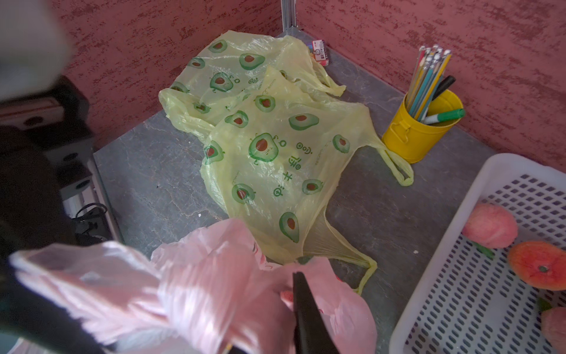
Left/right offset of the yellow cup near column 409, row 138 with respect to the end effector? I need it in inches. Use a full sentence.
For the fingers to line up with the yellow cup near column 409, row 138, the hand should shift 9.3 inches right.
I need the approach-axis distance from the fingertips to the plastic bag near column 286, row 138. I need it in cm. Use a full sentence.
The gripper's remaining advance to be level with the plastic bag near column 286, row 138 is 35.7 centimetres.
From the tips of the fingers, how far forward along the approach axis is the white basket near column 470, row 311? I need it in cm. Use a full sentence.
Counting only the direction the gripper points, the white basket near column 470, row 311 is ahead of the jaw tips by 12.5 centimetres.
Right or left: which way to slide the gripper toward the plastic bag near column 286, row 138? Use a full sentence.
To reach the plastic bag near column 286, row 138, the hand has to go right.
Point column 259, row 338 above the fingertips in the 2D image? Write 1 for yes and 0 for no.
0.
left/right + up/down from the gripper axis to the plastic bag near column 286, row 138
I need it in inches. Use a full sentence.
Aligning the claw with the plastic bag near column 286, row 138 in the gripper's own frame takes 0.4 inches right and 1.6 inches down.
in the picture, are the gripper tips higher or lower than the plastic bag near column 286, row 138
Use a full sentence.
The gripper tips are lower in the picture.
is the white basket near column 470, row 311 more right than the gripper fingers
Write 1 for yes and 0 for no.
1
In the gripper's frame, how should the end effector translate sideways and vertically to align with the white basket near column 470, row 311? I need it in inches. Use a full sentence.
Aligning the claw with the white basket near column 470, row 311 in the gripper's frame takes 11.6 inches right and 9.0 inches down.
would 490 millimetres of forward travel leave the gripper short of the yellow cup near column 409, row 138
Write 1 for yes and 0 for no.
0
